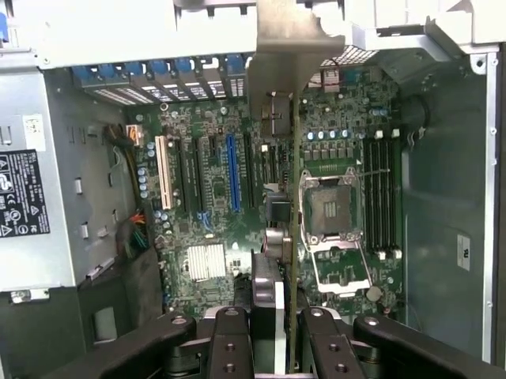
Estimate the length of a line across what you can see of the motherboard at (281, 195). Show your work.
True span ≈ 31.4 cm
Opposite edges: (142, 203), (399, 189)
Span in the image = √((399 − 142)² + (203 − 189)²) = 257 px
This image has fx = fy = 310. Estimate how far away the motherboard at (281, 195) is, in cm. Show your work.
Distance from the camera = focal length × true span / span in the image = 310 × 31.4 / 257 = 37.9 cm
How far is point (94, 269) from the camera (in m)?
0.270
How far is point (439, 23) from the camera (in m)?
0.223
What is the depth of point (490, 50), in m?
0.224
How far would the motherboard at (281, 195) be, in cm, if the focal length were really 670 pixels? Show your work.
Distance from the camera = focal length × true span / span in the image = 670 × 31.4 / 257 = 81.9 cm
